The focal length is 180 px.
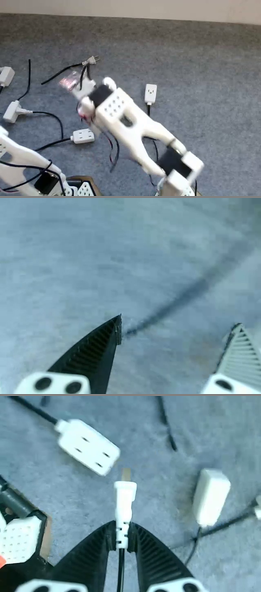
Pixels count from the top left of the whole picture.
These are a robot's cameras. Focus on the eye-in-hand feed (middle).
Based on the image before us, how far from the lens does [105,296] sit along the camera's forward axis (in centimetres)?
14.9

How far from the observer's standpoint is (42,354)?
0.179 m

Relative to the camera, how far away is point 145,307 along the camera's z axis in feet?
0.465

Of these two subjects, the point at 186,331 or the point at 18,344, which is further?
the point at 18,344

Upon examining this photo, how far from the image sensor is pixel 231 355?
0.292ft

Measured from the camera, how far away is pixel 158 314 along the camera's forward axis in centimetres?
14.1

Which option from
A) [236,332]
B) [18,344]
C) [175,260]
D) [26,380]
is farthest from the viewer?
[18,344]

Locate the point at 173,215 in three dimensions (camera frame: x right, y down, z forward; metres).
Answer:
(0.029, -0.055, 0.125)

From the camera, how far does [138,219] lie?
0.130 m

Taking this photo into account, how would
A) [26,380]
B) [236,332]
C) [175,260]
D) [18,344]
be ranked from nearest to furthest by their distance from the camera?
[26,380] → [236,332] → [175,260] → [18,344]

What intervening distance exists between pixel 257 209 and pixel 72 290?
0.145 meters

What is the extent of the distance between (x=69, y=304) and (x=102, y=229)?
6.9cm

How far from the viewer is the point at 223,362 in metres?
0.085

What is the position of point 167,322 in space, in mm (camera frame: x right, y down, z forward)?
(28, 19, 140)

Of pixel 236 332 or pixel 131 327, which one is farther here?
pixel 131 327

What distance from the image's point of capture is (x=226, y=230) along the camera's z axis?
0.393 feet

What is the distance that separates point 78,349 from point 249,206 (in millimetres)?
132

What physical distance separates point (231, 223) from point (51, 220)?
0.131 m

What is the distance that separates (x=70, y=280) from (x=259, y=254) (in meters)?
0.139

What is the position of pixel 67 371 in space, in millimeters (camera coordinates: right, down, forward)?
(-27, 33, 82)

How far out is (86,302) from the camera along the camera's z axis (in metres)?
0.156

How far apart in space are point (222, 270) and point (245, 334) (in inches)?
1.74
